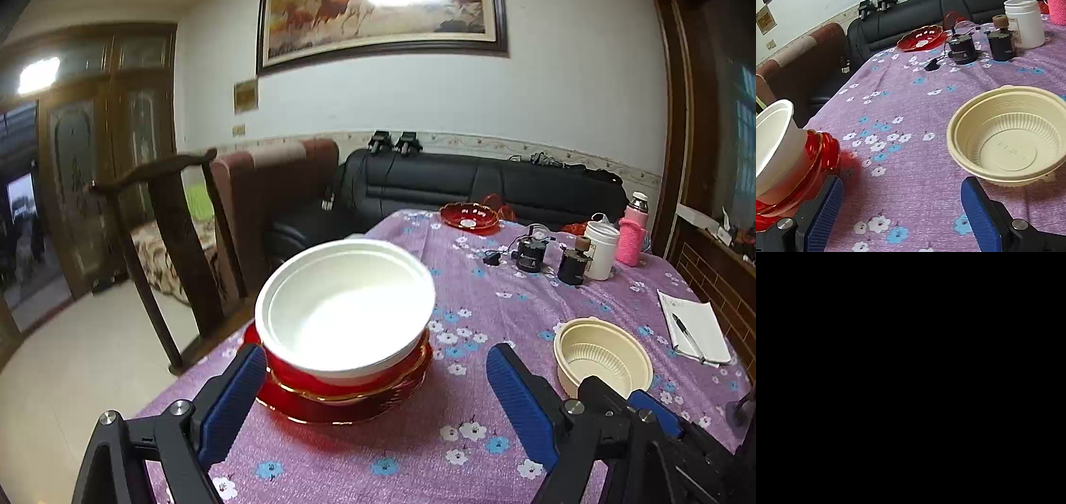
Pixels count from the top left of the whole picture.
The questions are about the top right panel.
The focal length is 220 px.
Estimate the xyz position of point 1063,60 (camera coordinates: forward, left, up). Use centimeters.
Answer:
(34.0, -29.5, 12.2)

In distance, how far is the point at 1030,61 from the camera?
377 millimetres

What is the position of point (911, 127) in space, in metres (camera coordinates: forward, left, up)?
(0.365, -0.001, -0.003)

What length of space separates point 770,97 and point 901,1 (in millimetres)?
1256

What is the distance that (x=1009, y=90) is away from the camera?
0.887ft

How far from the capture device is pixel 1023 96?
261 mm

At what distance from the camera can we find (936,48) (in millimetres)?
624

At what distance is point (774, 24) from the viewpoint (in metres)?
1.999

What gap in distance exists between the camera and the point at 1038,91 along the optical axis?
24.4 cm

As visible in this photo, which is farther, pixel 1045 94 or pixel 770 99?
pixel 770 99

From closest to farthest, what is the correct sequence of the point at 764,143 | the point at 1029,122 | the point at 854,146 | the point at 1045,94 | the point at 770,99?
the point at 1045,94, the point at 1029,122, the point at 764,143, the point at 854,146, the point at 770,99

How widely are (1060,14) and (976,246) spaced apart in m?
0.601

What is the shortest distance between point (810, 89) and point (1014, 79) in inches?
58.09

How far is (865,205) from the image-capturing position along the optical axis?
0.266 m

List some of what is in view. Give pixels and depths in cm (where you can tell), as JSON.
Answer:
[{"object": "white canister", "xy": [1024, 22], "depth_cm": 40.2}, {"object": "cream ribbed bowl", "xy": [1013, 135], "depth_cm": 26.7}, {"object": "purple flowered cloth", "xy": [922, 233], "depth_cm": 21.0}, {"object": "red dish", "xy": [920, 39]}, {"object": "white bowl", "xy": [763, 149], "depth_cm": 28.7}]

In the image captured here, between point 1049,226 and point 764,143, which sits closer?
point 1049,226

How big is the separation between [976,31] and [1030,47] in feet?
0.439

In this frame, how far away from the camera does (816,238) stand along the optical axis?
75mm
